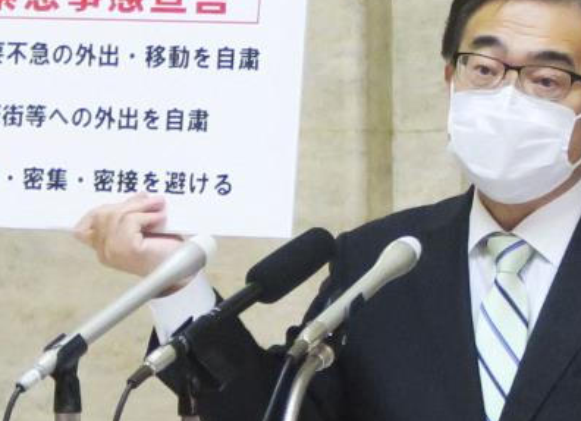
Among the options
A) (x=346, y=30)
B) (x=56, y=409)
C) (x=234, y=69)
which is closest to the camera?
(x=56, y=409)

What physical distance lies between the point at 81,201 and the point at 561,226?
1.22 m

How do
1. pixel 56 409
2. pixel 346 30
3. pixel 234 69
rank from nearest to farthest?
pixel 56 409 < pixel 234 69 < pixel 346 30

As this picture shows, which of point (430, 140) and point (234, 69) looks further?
point (430, 140)

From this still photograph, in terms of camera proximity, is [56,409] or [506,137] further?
[506,137]

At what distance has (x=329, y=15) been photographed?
1181cm

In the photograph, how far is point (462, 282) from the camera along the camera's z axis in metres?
8.15

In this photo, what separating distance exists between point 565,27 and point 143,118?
1048 millimetres

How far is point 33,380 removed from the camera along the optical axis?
5871mm

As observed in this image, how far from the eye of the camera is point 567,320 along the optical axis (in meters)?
7.83

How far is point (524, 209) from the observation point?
820cm

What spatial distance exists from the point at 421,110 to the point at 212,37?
15.2 feet

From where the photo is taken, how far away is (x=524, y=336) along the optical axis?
26.0 ft

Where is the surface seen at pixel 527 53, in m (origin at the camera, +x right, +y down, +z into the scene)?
(0.44, -0.29, 7.98)

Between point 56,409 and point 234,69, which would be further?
point 234,69

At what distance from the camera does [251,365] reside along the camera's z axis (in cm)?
759

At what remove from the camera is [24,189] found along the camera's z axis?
736cm

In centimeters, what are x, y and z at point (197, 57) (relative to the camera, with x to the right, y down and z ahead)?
(-16, -26, 736)

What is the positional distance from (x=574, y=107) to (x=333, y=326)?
202 centimetres

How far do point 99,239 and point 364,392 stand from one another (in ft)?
3.40

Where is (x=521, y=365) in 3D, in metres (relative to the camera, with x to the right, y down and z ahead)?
(0.42, 0.28, 7.81)

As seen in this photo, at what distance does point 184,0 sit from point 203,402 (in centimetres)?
87

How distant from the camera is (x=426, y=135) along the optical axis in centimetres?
1191
